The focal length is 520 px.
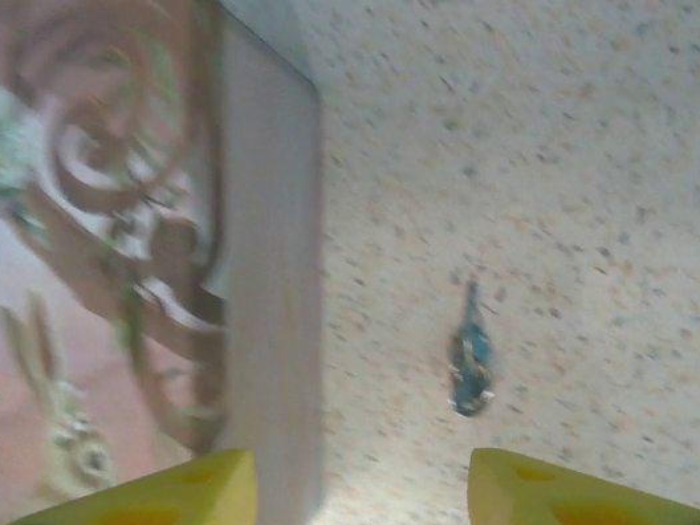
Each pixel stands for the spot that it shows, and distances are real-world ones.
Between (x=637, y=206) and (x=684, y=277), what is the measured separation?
0.026 metres

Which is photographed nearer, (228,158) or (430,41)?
(228,158)

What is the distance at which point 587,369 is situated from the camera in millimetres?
166

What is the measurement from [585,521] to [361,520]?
5.39 inches

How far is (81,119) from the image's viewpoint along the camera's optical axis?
0.403 ft

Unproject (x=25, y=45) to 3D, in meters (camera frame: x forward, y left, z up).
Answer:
(0.128, 0.079, 0.053)

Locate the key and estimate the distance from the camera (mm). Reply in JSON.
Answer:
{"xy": [469, 357], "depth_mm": 178}

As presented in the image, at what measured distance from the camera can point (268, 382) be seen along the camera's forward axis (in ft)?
0.484

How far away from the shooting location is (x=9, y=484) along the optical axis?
131mm

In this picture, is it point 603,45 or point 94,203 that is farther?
point 603,45

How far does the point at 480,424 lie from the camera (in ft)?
0.581

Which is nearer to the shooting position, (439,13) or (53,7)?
(53,7)

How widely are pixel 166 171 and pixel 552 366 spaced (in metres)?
0.132

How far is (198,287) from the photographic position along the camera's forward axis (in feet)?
0.383

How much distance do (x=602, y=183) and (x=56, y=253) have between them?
15.8 centimetres

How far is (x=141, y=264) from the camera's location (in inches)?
4.63

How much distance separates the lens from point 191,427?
11.5cm

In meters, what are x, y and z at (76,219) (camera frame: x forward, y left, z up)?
(0.124, 0.065, 0.010)
